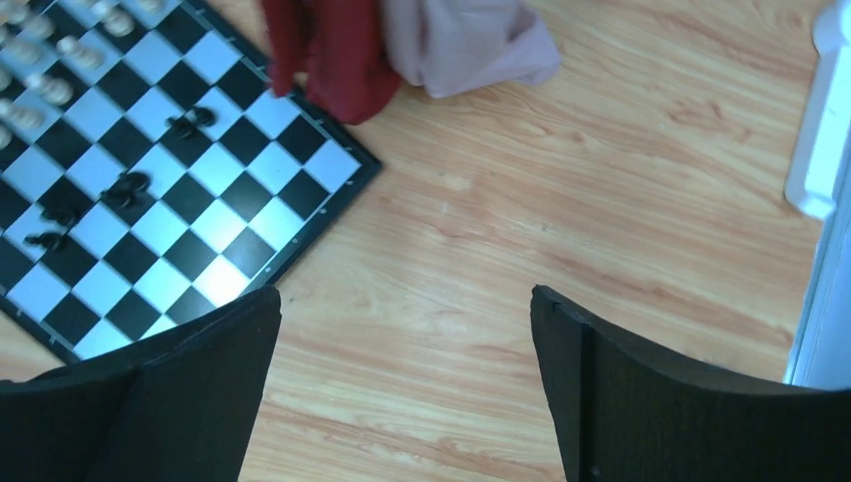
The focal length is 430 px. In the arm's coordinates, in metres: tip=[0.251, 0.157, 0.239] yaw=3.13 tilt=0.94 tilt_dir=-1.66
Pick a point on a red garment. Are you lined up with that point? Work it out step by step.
Red garment: at (323, 30)
Spot straight below the gripper: (388, 278)
Offset right in the image ≈ -0.040 m
Offset up in the image ≈ 0.137 m
Image right, in the arm's axes = (cos(yaw), sin(yaw)) = (cos(3.13), sin(3.13)) = (-1.000, 0.012)
Image up, in the arm's axes = (-sin(yaw), cos(yaw)) = (-0.012, -1.000)
Move = offset right × image right + offset up × image up = -0.040 × (-1.000, 0.012) + 0.137 × (-0.012, -1.000) = (0.038, -0.137) m
Goal = tip + move = (0.251, 0.157) + (0.038, -0.137) = (0.289, 0.020) m
Distance to move = √(0.038² + (-0.137)²) = 0.142 m
Lined up (within 0.02 m)? 0.142 ≥ 0.02, so no
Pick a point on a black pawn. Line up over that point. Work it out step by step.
Black pawn: at (48, 240)
Spot straight below the gripper: (388, 278)
Offset right in the image ≈ -0.257 m
Offset up in the image ≈ 0.028 m
Image right, in the arm's axes = (cos(yaw), sin(yaw)) = (cos(3.13), sin(3.13)) = (-1.000, 0.012)
Image up, in the arm's axes = (-sin(yaw), cos(yaw)) = (-0.012, -1.000)
Move = offset right × image right + offset up × image up = -0.257 × (-1.000, 0.012) + 0.028 × (-0.012, -1.000) = (0.257, -0.031) m
Goal = tip + move = (0.251, 0.157) + (0.257, -0.031) = (0.508, 0.126) m
Distance to move = √(0.257² + (-0.031)²) = 0.259 m
Lined up already (within 0.02 m)? 0.259 ≥ 0.02, so no
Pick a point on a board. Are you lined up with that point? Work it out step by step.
Board: at (255, 183)
Spot straight below the gripper: (388, 278)
Offset right in the image ≈ -0.106 m
Offset up in the image ≈ 0.076 m
Image right, in the arm's axes = (cos(yaw), sin(yaw)) = (cos(3.13), sin(3.13)) = (-1.000, 0.012)
Image up, in the arm's axes = (-sin(yaw), cos(yaw)) = (-0.012, -1.000)
Move = offset right × image right + offset up × image up = -0.106 × (-1.000, 0.012) + 0.076 × (-0.012, -1.000) = (0.105, -0.077) m
Goal = tip + move = (0.251, 0.157) + (0.105, -0.077) = (0.356, 0.080) m
Distance to move = √(0.105² + (-0.077)²) = 0.130 m
Lined up (within 0.02 m)? 0.130 ≥ 0.02, so no
